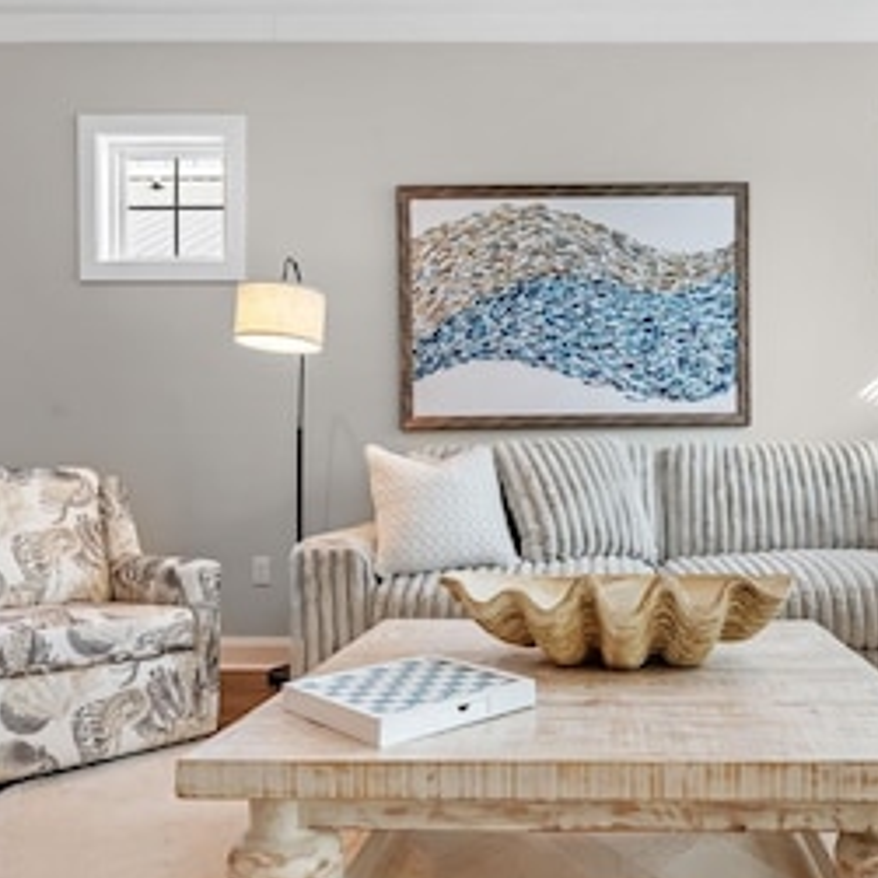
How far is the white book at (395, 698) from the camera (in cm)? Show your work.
Edge pixels: (302, 716), (532, 678)
Real span ≈ 34.6 cm
Apparent span = √((532 - 302)² + (716 - 678)²) = 233 px
Focal length ≈ 960 px
Depth = focal length × real span / apparent span = 960 × 34.6 / 233 = 142.6 cm
